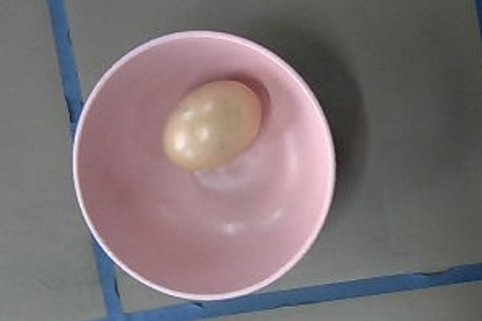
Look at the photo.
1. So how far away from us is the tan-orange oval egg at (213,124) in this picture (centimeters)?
I'd estimate 39.5 centimeters.
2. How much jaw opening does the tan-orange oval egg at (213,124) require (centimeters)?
That'd be about 5.6 centimeters.
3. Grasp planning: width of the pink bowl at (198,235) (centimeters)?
Just about 13.4 centimeters.
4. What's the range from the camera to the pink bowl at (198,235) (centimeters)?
The pink bowl at (198,235) sits about 41.8 centimeters away.
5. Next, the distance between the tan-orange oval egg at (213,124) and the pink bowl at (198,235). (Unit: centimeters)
I get 6.6 centimeters.
